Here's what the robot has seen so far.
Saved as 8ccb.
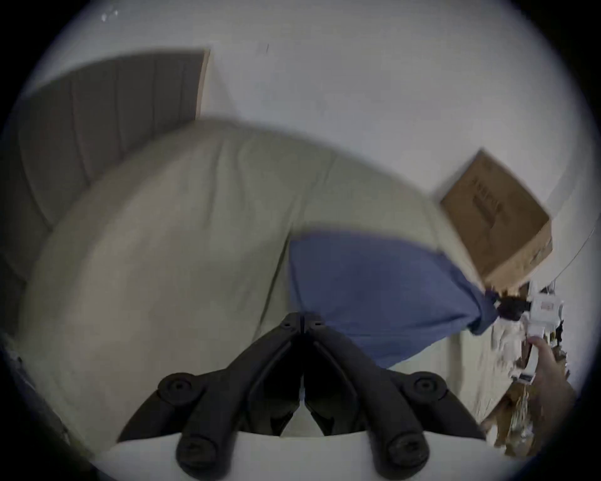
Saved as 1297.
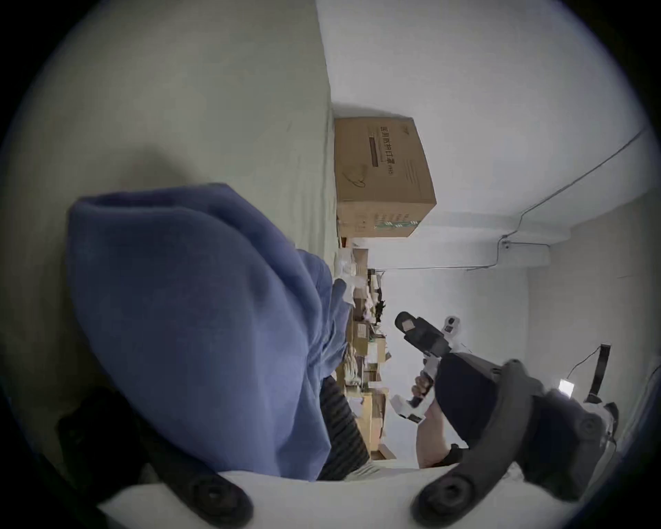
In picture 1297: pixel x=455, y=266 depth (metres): 3.047
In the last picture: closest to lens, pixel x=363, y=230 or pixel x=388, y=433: pixel x=363, y=230
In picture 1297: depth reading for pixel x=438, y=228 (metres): 2.421
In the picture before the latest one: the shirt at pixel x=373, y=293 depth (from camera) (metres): 0.267
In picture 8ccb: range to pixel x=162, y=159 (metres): 0.326
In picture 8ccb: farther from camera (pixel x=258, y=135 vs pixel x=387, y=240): pixel x=258, y=135
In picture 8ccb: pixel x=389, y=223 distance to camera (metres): 0.424
